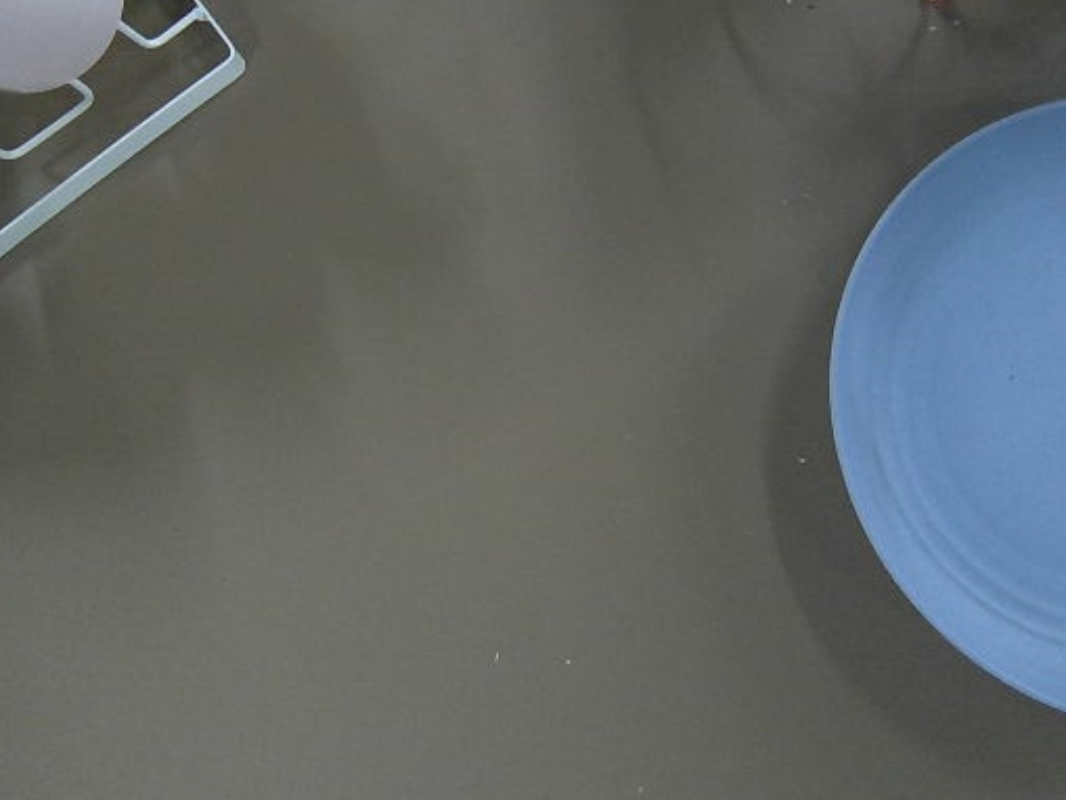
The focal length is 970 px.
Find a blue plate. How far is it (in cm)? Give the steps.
Pixel: (1010, 348)
Edge pixels: (1010, 118), (1010, 683)
Apparent size = 683 - 118 = 565 px
Actual size ≈ 20.5 cm
Depth = focal length * actual size / apparent size = 970 * 20.5 / 565 = 35.2 cm
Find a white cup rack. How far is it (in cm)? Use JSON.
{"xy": [153, 76], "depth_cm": 40.9}
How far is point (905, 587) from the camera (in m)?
0.343
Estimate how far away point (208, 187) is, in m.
0.401
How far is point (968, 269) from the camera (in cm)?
37.8
